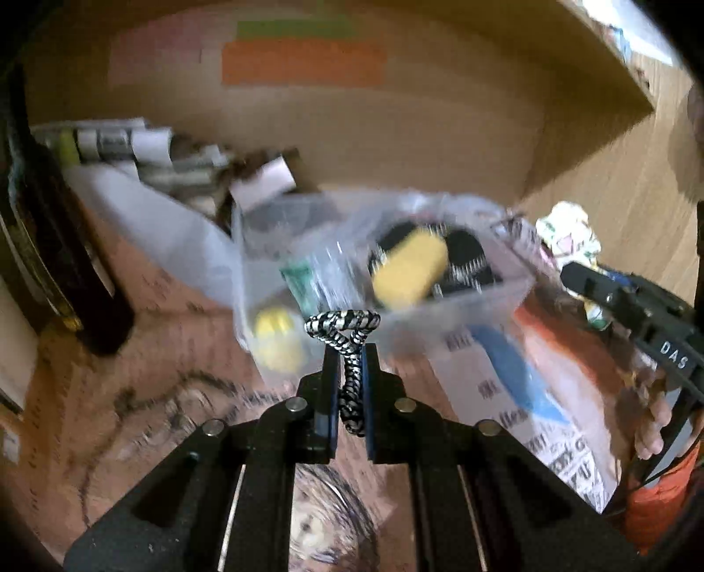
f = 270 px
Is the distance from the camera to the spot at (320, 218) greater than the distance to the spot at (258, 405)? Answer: Yes
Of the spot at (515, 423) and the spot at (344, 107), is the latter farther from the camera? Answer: Yes
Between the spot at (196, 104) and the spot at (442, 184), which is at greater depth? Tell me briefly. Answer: The spot at (442, 184).
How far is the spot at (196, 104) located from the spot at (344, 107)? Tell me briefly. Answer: 7.6 in or so.
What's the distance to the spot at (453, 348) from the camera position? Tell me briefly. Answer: About 9.4 in from the camera.
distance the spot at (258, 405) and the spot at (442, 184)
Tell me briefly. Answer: Somewhere around 16.1 in.
